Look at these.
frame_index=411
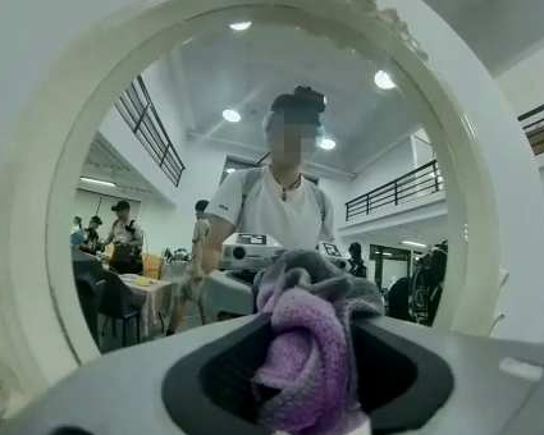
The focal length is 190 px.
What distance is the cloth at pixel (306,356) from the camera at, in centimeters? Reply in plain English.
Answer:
7.0 cm, roughly.
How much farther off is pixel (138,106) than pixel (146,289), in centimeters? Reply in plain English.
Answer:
Depth difference is 112.3 cm.
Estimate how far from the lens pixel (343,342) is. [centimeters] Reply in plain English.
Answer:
6.8 cm, roughly.
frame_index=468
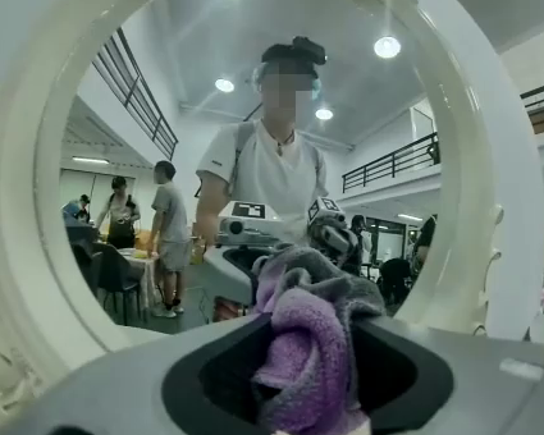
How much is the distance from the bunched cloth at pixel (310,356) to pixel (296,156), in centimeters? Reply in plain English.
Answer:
It's about 61.6 cm.
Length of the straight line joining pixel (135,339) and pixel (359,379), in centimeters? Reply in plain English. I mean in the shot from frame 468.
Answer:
The distance is about 56.3 cm.
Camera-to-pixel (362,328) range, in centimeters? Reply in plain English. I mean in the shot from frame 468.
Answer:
Somewhere near 7.7 cm.
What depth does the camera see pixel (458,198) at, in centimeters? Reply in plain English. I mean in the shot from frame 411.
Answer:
Estimated at 20.3 cm.
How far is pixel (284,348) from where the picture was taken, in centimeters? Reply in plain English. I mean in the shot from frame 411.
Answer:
It's 7.5 cm away.
